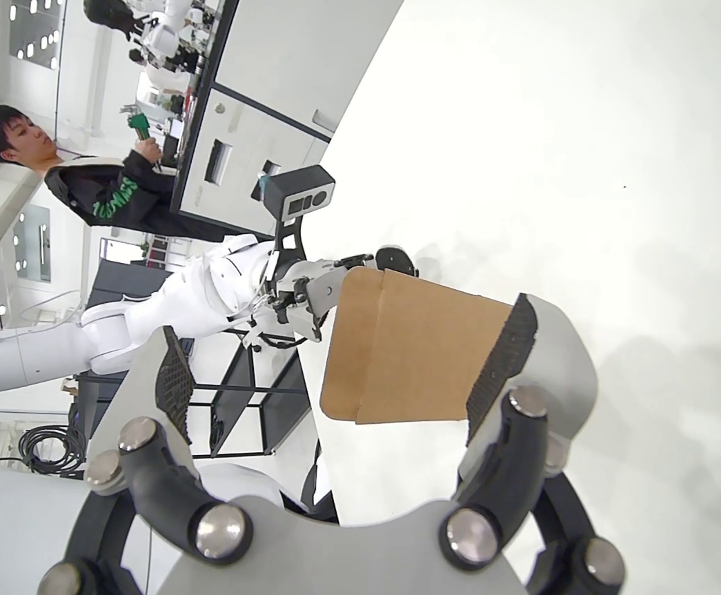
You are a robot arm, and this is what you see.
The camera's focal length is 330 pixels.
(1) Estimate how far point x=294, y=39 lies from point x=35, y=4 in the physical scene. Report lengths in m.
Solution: 6.093 m
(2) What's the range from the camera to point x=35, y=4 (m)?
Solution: 3.784 m
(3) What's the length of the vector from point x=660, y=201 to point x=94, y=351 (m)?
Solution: 0.652 m
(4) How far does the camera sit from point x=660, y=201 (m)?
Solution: 0.205 m
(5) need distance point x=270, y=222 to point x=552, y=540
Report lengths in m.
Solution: 1.018 m
